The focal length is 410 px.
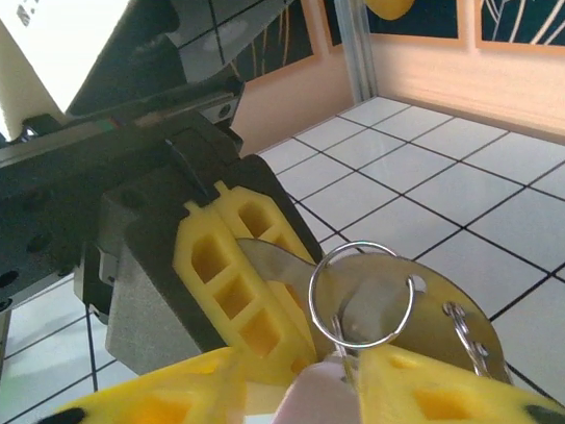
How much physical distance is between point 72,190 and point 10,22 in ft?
0.127

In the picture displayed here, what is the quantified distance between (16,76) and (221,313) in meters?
0.069

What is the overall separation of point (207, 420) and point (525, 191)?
0.490 meters

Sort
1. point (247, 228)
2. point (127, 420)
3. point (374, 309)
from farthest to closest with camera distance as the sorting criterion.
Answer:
point (247, 228)
point (374, 309)
point (127, 420)

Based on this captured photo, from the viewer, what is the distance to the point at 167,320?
0.096 m

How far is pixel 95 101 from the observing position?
0.078m

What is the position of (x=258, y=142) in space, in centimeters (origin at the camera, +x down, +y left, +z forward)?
(-13.4, 4.6, 79.3)

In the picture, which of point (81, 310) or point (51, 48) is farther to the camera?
point (81, 310)

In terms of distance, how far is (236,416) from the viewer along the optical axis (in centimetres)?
7.7

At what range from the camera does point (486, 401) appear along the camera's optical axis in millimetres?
64

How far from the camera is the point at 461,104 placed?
65.6 centimetres

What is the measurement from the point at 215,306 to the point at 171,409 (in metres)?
0.029

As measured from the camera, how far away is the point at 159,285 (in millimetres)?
93

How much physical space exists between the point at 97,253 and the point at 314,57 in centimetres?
74.0

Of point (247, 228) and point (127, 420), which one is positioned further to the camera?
point (247, 228)

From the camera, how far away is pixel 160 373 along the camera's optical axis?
0.249 ft

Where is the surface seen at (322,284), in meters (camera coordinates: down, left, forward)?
(0.016, -0.009, 0.093)

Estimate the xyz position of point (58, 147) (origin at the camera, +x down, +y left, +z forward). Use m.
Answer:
(-0.015, 0.052, 0.096)

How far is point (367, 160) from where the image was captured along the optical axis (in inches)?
24.05

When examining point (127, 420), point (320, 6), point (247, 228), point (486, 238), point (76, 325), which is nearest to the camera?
point (127, 420)

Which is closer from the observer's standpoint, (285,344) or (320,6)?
(285,344)

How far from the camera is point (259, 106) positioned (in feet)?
2.529

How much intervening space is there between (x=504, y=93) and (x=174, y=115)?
0.590 m
